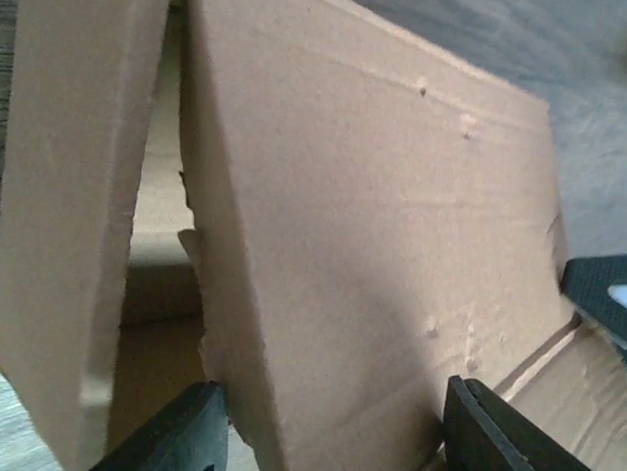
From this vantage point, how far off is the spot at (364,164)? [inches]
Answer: 3.8
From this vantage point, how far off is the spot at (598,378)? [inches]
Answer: 7.5
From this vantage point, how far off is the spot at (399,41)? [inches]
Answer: 4.4
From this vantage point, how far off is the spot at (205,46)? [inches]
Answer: 2.7
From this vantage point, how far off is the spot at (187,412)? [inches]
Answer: 3.1
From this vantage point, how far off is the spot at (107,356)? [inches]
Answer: 3.2
